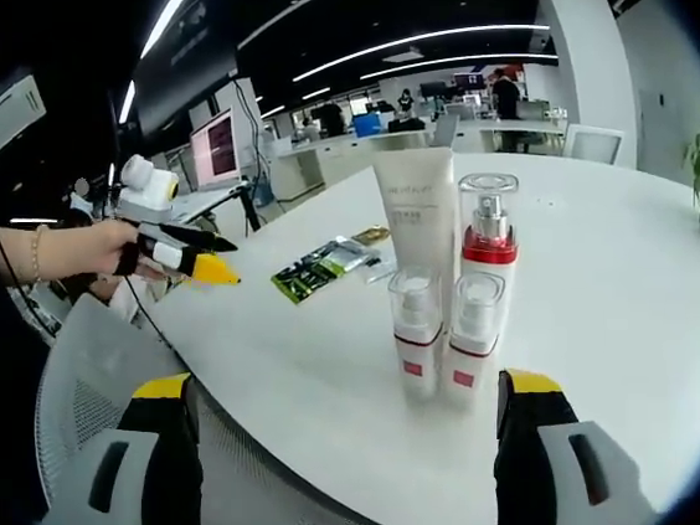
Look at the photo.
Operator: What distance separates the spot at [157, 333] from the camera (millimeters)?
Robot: 380
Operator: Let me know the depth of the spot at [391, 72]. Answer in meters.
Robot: 4.552
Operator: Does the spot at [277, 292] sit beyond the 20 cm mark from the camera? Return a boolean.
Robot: True
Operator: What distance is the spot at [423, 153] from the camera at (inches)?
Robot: 6.0
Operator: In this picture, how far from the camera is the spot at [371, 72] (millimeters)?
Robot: 4567
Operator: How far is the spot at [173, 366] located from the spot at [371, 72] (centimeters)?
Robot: 606.4
